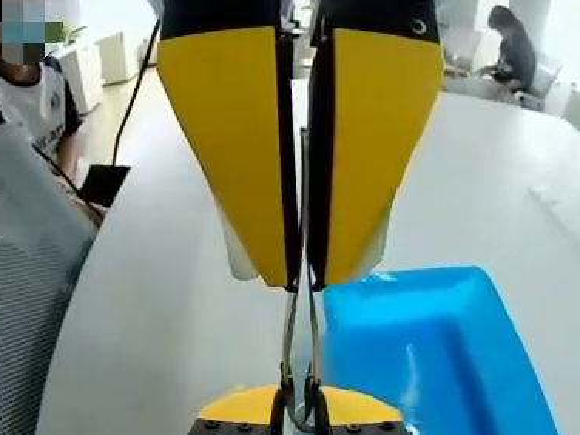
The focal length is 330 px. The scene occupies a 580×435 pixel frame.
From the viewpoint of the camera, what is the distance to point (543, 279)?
25.9 centimetres

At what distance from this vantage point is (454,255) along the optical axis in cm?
28.7

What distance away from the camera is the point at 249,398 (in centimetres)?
8.8

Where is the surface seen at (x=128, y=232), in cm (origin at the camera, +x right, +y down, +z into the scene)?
(-16.6, 1.3, 30.7)

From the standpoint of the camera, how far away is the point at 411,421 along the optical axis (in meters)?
0.166

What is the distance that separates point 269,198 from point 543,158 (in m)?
0.678

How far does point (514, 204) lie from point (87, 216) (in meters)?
0.536

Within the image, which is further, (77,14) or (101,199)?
(77,14)

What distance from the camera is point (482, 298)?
197 mm

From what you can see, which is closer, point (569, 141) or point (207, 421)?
point (207, 421)

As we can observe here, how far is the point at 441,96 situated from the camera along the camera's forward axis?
711 mm

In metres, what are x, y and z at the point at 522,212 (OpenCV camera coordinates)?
(0.301, -0.013, 0.349)

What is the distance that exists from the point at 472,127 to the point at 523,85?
177.3cm

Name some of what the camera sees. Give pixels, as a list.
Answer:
- tweezers (295,335)

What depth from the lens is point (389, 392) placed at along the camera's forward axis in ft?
0.603

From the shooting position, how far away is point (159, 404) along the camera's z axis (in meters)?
0.176

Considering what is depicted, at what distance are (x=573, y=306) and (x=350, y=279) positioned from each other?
33.2 cm
